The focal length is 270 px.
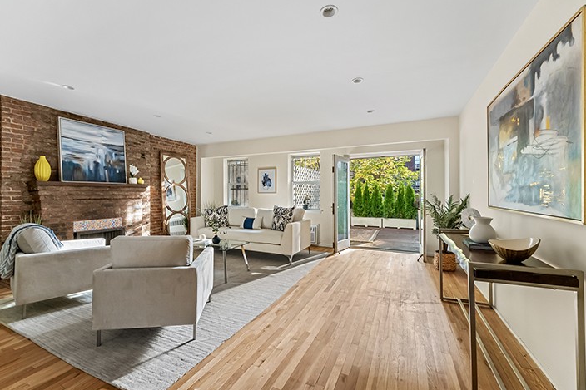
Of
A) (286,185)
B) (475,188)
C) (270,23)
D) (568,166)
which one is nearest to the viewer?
(568,166)

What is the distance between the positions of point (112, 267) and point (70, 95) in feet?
9.08

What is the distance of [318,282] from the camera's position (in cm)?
356

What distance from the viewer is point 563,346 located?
1565mm

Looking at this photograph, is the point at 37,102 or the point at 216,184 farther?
the point at 216,184

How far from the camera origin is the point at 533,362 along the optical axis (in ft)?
6.17

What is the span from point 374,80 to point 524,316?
8.42 ft

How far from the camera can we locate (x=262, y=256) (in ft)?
16.5

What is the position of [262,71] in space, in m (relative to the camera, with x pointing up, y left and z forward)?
(1.29, 0.32, 2.83)

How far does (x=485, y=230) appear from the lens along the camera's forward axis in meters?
2.20

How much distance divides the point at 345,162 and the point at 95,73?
14.8 feet

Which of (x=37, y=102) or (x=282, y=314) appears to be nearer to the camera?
(x=282, y=314)

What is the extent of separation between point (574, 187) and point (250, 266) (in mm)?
3771

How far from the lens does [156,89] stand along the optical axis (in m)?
3.26

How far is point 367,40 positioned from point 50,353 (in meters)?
3.48

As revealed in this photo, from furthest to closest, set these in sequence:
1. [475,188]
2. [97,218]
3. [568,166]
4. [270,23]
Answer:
[97,218] → [475,188] → [270,23] → [568,166]

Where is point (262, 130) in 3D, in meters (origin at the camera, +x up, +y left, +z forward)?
(1.29, 0.62, 5.39)

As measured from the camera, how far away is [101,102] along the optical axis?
3.71 metres

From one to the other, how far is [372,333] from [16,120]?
522 cm

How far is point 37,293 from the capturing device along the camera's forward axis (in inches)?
96.9

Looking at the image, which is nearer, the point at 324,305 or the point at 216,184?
the point at 324,305

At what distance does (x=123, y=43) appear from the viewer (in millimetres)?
2259

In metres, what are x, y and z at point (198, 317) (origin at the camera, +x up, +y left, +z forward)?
(-0.99, 0.76, 2.12)
